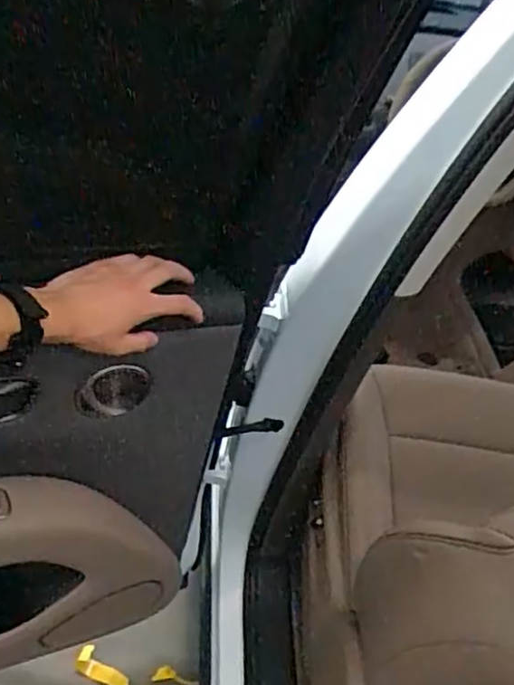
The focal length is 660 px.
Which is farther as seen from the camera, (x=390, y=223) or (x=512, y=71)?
(x=390, y=223)

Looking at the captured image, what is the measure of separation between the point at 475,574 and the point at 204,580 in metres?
0.596

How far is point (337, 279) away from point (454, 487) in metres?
0.504

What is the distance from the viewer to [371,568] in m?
1.116

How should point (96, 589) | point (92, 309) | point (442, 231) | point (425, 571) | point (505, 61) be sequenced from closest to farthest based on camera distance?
point (92, 309), point (505, 61), point (442, 231), point (96, 589), point (425, 571)

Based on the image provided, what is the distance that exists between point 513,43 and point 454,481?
72.6cm

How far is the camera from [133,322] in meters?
0.633

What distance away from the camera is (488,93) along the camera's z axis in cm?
71.5

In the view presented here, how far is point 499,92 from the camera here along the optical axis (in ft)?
2.344

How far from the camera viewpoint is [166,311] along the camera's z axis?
2.112 ft

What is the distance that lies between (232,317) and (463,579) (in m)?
0.642

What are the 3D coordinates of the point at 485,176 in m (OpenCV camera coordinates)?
(0.247, -0.177, 0.755)

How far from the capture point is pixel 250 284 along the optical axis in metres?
0.757

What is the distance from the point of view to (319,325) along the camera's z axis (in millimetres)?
944

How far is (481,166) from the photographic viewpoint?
0.740 metres

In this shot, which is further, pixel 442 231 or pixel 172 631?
pixel 172 631

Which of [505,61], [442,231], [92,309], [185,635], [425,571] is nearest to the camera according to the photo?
[92,309]

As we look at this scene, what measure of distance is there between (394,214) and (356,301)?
14.3 cm

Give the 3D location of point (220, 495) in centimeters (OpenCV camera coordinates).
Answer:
(-7.0, 29.3, 124.6)

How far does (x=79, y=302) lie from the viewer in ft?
1.939

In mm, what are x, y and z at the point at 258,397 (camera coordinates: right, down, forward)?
(2, 90, 1061)

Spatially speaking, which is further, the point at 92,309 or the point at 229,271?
the point at 229,271

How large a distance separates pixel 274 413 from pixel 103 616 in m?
0.413
